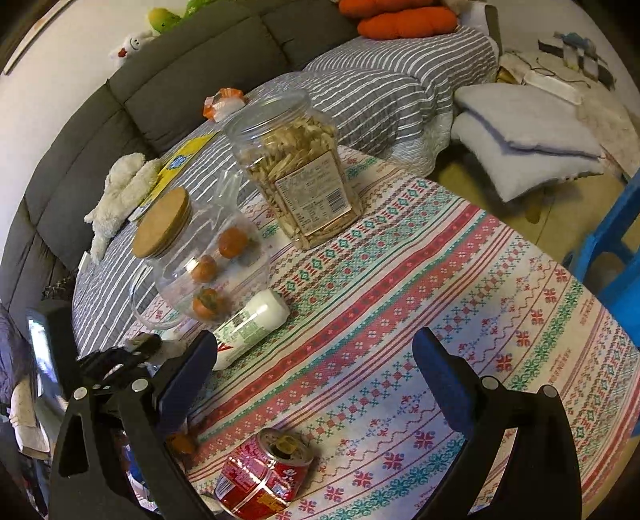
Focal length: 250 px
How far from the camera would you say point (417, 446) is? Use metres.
0.135
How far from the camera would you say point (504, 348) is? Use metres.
0.145
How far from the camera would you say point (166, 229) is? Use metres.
0.185
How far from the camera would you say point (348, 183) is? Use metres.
0.235
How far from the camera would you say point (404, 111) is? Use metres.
0.408
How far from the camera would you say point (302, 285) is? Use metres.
0.252
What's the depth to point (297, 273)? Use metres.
0.262
